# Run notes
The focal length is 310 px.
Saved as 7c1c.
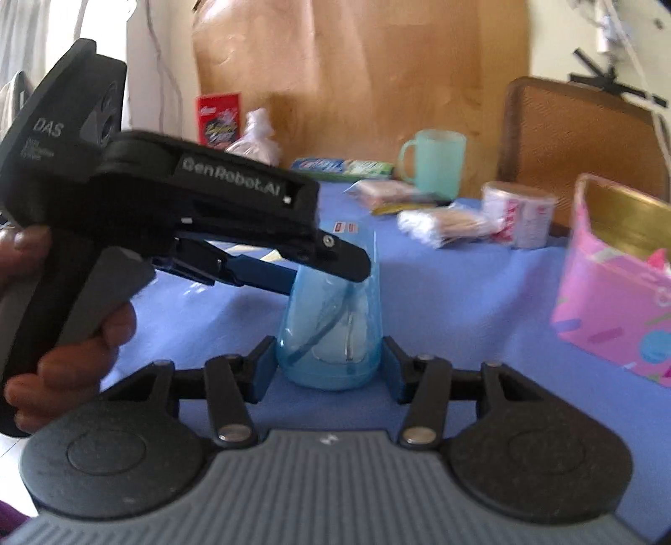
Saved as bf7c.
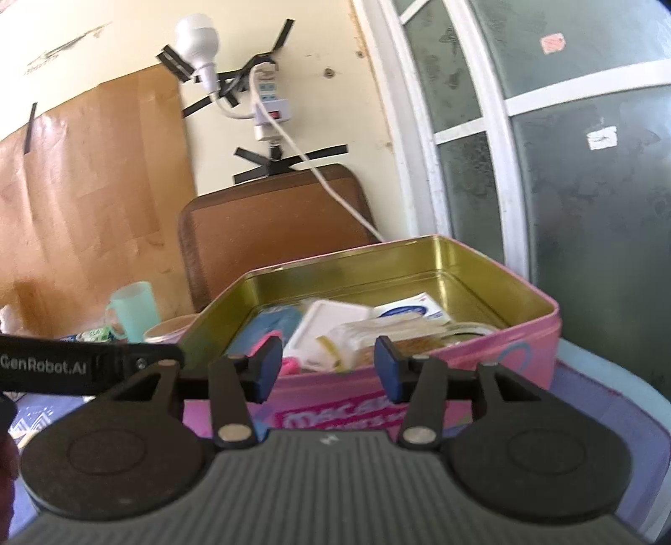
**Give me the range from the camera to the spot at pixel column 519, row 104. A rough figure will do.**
approximately 296 mm

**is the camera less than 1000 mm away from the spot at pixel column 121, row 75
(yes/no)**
yes

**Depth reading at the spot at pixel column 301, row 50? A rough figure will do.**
approximately 553 mm

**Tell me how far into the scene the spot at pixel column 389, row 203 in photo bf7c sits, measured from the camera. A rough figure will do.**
approximately 648 mm

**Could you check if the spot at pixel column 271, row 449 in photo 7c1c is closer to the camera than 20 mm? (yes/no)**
no

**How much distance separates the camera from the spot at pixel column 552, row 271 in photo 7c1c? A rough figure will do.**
approximately 235 mm

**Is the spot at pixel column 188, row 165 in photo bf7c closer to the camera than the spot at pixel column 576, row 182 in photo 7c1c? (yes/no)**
no

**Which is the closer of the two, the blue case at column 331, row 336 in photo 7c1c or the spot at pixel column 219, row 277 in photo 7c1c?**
the blue case at column 331, row 336 in photo 7c1c

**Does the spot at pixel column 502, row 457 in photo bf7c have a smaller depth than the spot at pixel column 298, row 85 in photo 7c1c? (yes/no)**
yes

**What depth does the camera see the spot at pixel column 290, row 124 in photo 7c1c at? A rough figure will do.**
approximately 641 mm

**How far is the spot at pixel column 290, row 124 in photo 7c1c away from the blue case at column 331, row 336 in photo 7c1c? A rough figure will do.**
approximately 623 mm

